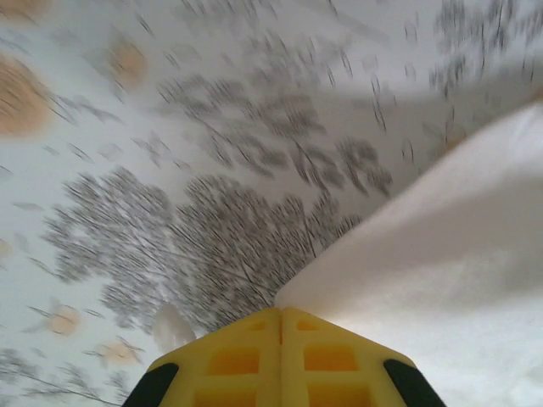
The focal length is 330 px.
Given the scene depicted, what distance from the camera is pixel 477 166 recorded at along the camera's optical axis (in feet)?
0.48

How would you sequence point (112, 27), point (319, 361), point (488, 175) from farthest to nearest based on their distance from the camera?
point (488, 175) → point (112, 27) → point (319, 361)

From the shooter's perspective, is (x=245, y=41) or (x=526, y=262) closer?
(x=245, y=41)

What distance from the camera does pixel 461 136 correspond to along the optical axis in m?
0.15

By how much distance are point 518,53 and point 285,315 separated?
15.3 cm

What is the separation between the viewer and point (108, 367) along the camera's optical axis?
0.518 ft

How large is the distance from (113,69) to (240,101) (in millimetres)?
52

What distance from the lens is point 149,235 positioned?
14.6cm

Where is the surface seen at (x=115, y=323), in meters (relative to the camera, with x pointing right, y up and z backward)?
(-0.074, -0.056, -0.153)

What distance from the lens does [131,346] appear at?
0.513ft

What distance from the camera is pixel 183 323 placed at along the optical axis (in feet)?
0.51

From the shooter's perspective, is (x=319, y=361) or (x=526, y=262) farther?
(x=526, y=262)

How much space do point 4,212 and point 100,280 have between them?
0.158ft

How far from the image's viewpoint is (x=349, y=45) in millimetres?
137

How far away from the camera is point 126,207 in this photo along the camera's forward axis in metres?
0.14

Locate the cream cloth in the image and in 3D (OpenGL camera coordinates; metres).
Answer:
[441, 254], at (0.078, -0.024, -0.153)

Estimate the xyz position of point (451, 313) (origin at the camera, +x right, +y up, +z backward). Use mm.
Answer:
(87, -53, -160)
